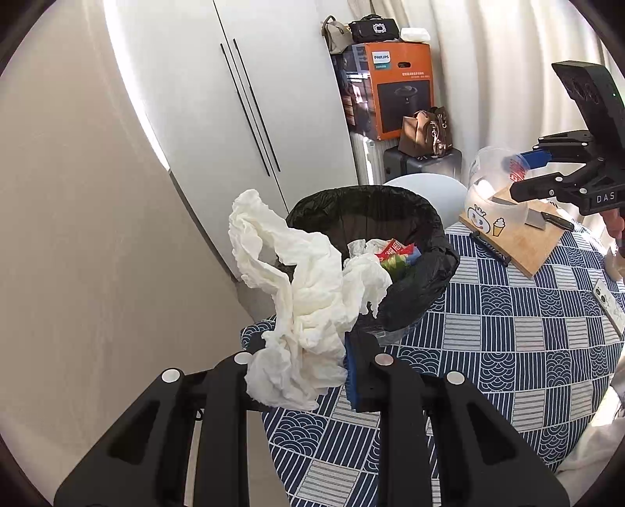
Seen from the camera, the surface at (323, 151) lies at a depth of 1300 mm.
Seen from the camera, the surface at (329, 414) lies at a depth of 313 mm.
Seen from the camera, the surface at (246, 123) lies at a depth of 1054 mm.
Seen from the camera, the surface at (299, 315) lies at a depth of 91 mm.
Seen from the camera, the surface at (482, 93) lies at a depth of 712 mm.
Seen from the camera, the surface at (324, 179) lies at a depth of 1418 mm.
